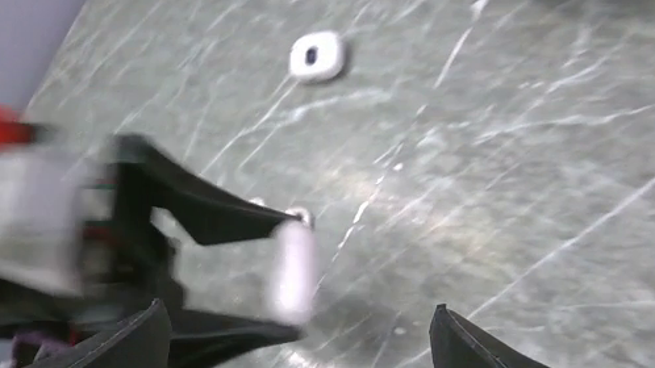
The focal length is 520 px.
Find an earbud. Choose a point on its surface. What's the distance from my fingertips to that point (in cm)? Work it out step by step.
Where the fingertips would meet: pixel (297, 318), depth ≈ 14.9 cm
Earbud: pixel (316, 57), depth ≈ 48.7 cm
Forward = object depth - fingertip depth = 48.7 - 14.9 = 33.8 cm
Right of the fingertips ≈ 0.6 cm
Down from the fingertips ≈ -20.5 cm
Distance = √(forward² + right² + down²) = √(33.8² + 0.6² + (-20.5)²) = 39.5 cm
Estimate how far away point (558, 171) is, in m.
0.40
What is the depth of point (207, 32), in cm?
58.2
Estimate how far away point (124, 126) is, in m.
0.60
